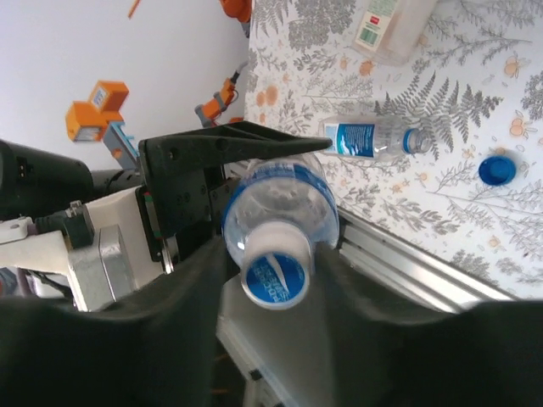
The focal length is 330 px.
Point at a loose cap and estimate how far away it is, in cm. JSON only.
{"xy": [496, 170], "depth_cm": 34.0}
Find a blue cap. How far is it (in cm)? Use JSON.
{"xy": [276, 278], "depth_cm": 13.4}
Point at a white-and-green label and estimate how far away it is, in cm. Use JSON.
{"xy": [372, 23], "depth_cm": 37.3}
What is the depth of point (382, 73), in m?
0.44
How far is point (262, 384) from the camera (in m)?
0.84
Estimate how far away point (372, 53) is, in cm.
38.3
